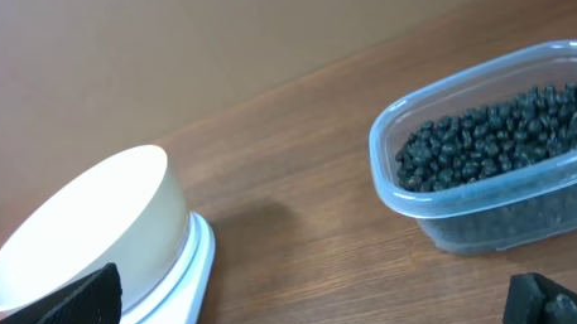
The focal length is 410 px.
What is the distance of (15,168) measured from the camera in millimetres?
779

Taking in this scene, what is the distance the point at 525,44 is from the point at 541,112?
184mm

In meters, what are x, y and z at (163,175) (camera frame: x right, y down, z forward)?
(-0.096, 0.010, 0.327)

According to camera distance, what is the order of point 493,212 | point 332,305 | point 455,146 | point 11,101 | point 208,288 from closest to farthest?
point 493,212 < point 455,146 < point 332,305 < point 208,288 < point 11,101

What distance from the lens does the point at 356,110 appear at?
0.46 meters

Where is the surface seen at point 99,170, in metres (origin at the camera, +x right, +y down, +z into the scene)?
(-0.184, 0.008, 0.416)

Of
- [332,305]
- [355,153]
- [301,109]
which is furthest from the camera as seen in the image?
[301,109]

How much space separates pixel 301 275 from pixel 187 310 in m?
0.09

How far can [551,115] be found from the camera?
0.808 ft

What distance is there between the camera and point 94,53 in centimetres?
62.3

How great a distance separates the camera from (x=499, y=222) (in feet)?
0.74

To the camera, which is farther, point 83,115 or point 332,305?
point 83,115

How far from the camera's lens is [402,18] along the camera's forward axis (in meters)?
0.55

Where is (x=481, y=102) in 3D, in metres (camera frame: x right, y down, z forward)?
(0.140, -0.043, 0.284)

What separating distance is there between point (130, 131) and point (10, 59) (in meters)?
0.20

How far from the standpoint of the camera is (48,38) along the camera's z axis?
2.016ft

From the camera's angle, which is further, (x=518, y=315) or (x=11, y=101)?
(x=11, y=101)

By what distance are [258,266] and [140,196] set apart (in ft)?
0.48

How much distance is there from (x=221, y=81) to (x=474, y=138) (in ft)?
1.44

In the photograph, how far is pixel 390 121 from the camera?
11.42 inches

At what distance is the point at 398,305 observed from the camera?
262 millimetres

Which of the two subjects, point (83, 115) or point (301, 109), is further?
point (83, 115)

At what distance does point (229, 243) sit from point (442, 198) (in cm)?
23.7
